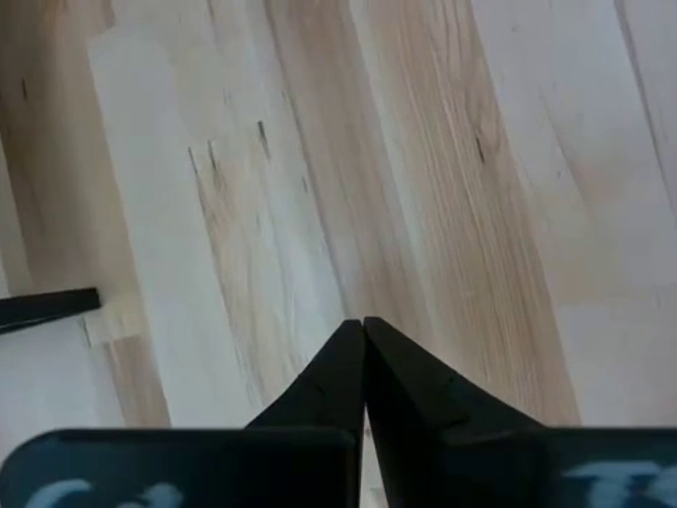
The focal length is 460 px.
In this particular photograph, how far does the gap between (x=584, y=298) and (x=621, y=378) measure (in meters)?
0.030

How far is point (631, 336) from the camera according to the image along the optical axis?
0.532 ft

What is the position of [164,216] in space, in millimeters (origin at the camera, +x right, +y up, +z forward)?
(-83, 18, 213)

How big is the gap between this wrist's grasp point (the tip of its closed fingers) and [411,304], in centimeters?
7.7

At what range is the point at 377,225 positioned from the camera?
185mm

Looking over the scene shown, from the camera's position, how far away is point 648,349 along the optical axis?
0.528 feet

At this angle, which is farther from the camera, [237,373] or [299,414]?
[237,373]

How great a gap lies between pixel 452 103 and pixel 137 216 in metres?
0.151

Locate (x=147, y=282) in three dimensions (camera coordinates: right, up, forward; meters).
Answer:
(-0.093, -0.014, 0.216)

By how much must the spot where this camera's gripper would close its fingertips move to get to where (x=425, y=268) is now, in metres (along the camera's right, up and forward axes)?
(0.029, 0.014, 0.071)

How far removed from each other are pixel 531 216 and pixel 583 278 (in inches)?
1.12

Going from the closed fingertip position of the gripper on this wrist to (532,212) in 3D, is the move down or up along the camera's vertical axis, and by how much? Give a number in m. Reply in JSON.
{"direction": "up", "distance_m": 0.035}

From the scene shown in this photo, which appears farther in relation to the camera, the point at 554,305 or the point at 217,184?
the point at 217,184

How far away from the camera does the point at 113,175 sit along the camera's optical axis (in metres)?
0.220

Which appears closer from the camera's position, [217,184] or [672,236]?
[672,236]

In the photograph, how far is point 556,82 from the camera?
166 mm

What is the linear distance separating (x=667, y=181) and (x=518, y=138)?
0.050 m

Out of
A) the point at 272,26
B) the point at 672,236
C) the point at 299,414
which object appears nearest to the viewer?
the point at 299,414

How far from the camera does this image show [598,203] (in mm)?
164

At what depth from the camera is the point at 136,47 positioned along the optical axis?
214mm

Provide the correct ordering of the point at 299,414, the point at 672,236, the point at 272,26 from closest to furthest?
the point at 299,414 < the point at 672,236 < the point at 272,26

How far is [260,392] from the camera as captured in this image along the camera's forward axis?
20.2 centimetres

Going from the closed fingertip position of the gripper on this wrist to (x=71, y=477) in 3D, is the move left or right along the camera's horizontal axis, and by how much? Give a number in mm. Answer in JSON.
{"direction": "left", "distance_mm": 26}

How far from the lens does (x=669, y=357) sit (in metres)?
0.159

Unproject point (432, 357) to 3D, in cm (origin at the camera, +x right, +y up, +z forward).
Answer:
(1.7, -1.9, 8.3)

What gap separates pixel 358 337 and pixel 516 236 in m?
0.102

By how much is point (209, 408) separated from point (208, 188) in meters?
0.102
